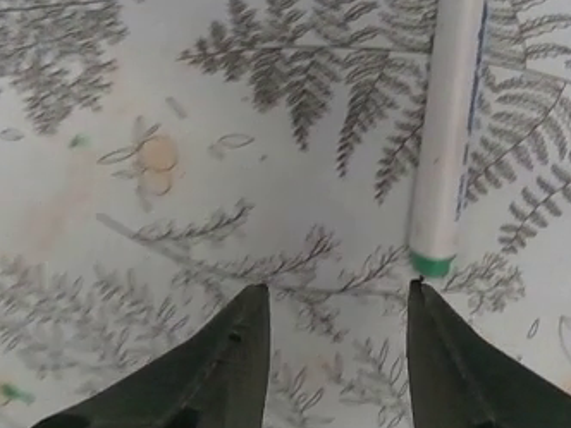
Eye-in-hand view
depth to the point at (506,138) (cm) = 17.7
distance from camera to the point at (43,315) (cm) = 20.6
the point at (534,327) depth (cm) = 19.0
